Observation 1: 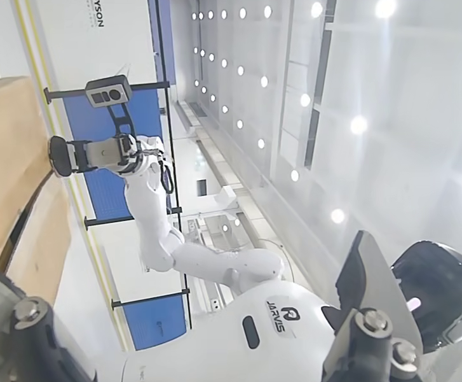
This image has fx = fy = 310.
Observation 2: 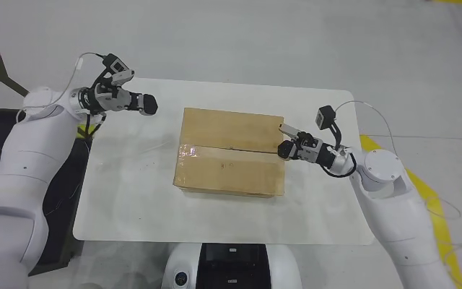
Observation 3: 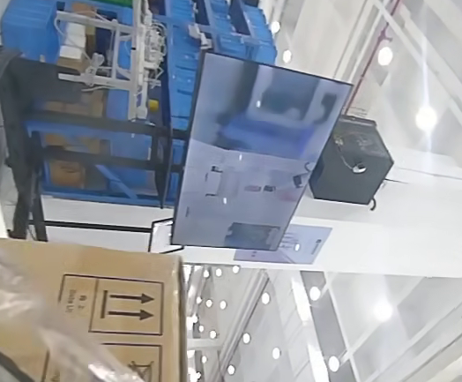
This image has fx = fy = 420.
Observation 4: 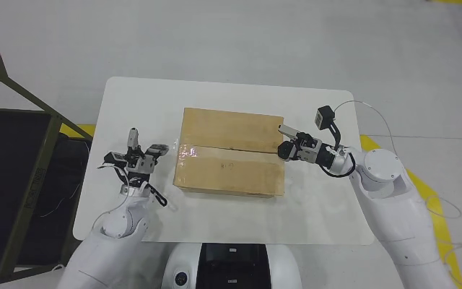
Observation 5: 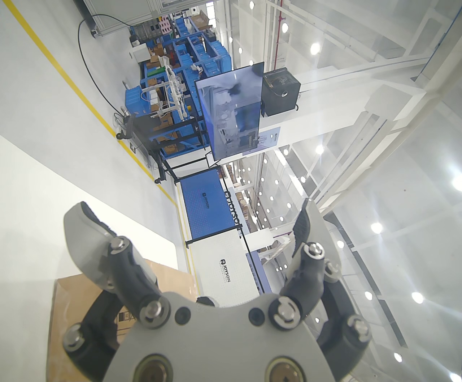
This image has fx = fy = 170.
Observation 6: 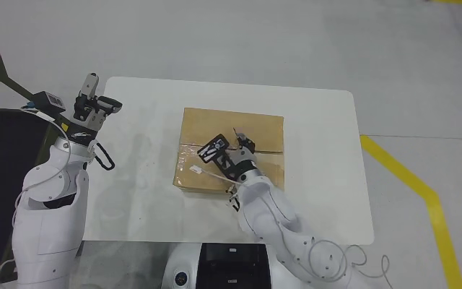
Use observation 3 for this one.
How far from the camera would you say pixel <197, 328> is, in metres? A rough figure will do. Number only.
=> 5.9
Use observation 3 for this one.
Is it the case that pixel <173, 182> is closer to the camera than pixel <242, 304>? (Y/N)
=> Y.
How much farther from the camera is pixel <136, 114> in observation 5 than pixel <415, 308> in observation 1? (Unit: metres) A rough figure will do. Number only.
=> 1.8
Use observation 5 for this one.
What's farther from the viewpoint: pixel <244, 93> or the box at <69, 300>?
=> pixel <244, 93>
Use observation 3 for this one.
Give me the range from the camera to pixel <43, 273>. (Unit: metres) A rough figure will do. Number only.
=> 0.2
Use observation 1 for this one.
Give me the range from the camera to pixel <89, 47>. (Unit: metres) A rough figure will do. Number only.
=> 2.7
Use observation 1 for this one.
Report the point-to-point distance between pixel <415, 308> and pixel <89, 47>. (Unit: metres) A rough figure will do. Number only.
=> 3.1
